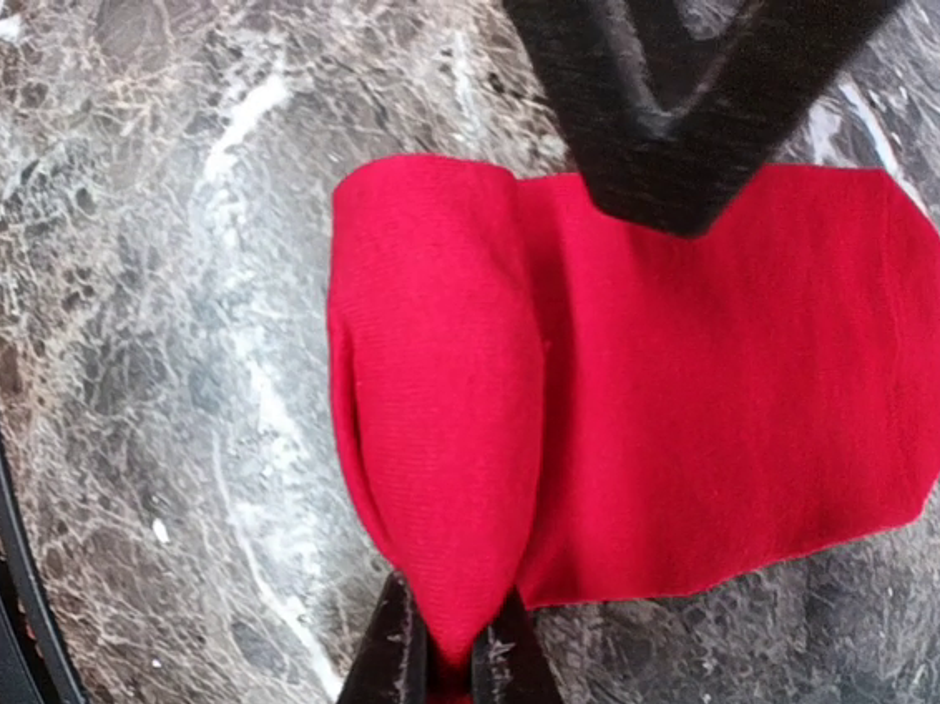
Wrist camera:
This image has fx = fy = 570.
Input: The red sock — left of the gripper or not? (Y/N)
Output: N.
Input: Along the approach axis only, how far from the fingertips to the red sock?
Output: 29 mm.
